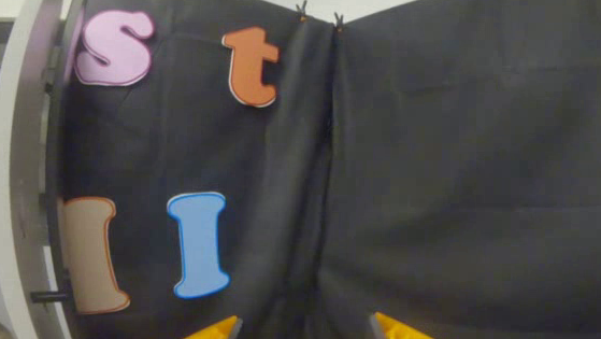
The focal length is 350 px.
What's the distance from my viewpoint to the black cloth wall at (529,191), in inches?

25.1 in

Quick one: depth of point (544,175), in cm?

62.0 cm

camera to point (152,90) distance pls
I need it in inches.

30.1 in

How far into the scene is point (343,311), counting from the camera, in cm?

95.0 cm

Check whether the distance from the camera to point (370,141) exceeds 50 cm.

Yes

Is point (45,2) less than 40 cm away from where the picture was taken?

Yes

